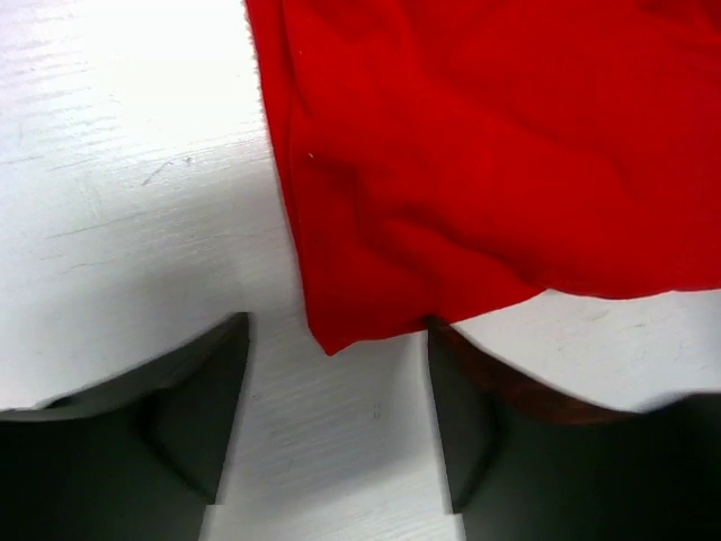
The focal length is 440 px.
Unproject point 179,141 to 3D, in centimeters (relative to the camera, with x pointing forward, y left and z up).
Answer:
(13.2, 5.2, 4.0)

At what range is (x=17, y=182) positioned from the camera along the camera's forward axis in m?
0.12

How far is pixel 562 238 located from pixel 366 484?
127 mm

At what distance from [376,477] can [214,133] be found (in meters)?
0.15

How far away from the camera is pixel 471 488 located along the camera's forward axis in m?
0.09

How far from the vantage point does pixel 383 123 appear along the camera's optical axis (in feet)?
0.46

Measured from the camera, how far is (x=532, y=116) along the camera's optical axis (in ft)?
0.49

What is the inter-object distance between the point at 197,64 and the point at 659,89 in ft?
0.53

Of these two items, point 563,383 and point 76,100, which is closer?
point 76,100

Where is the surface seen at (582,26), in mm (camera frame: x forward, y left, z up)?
(146, -77, 83)

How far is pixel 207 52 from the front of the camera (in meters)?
0.13

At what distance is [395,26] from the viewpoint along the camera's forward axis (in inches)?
5.22

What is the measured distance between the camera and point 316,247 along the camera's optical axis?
14.8cm

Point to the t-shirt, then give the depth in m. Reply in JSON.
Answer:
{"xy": [473, 148], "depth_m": 0.148}

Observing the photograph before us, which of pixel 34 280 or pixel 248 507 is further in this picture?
pixel 248 507

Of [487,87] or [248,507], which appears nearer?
[487,87]

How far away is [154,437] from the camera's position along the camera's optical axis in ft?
0.27

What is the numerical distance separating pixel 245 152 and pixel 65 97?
0.166 ft
